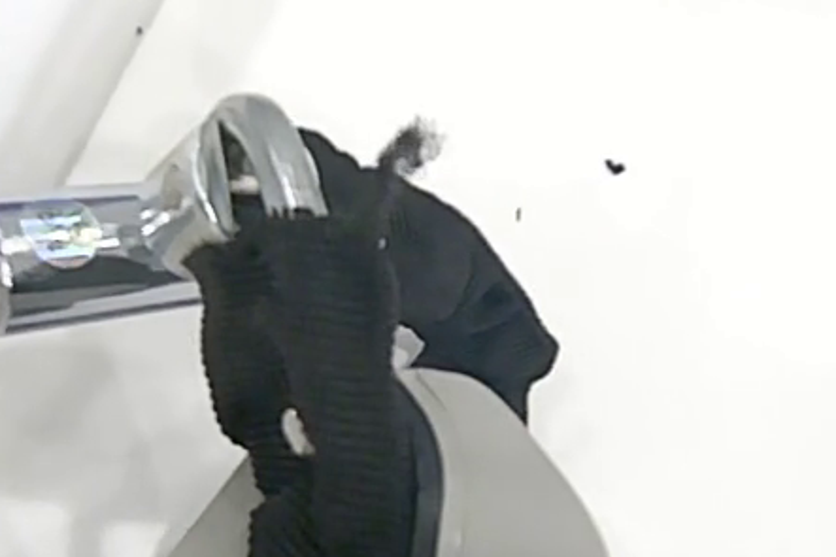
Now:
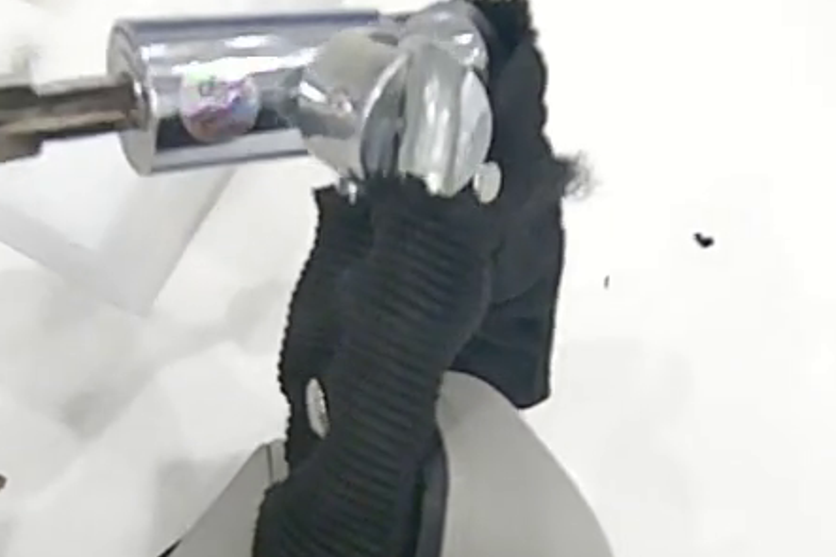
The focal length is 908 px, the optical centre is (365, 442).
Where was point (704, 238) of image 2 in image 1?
[614, 165]
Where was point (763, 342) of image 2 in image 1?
[671, 269]
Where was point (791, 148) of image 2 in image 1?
[696, 65]
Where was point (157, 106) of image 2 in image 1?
moved
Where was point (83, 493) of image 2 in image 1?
out of view
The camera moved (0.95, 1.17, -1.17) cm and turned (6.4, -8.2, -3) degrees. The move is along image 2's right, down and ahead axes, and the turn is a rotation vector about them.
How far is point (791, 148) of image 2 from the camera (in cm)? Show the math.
Same point in image 1: (696, 65)
Lens distortion: too large to triangulate
Depth ≈ 24.5 cm
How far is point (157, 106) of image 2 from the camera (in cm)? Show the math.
Same point in image 1: it moved, so can't triangulate
Depth ≈ 10.5 cm
